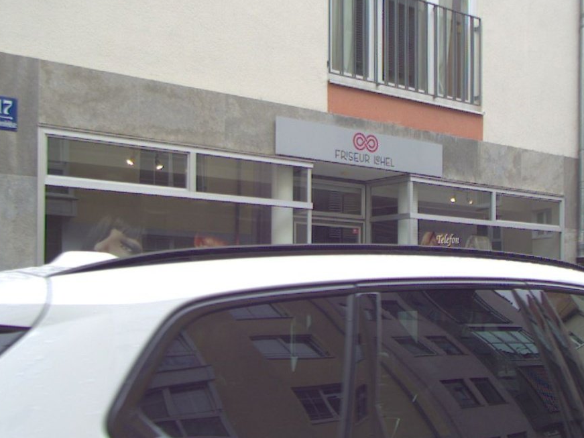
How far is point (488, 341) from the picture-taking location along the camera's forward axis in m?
1.72

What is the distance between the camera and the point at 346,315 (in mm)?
1466

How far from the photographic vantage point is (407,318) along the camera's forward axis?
160 cm

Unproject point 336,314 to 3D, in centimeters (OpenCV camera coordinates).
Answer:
(11, 21, 146)

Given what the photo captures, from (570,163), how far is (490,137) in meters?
1.54

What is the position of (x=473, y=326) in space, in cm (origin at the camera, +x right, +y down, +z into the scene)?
(48, 27, 170)

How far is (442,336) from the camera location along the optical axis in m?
1.62

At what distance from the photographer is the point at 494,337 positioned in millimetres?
1739

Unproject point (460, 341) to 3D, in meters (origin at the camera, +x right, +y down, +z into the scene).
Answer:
(0.44, 0.30, 1.68)

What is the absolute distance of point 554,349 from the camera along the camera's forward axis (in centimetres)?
178

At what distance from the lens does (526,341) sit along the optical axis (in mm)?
1660

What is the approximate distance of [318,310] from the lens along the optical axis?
57.9 inches

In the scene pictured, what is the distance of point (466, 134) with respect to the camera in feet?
26.0
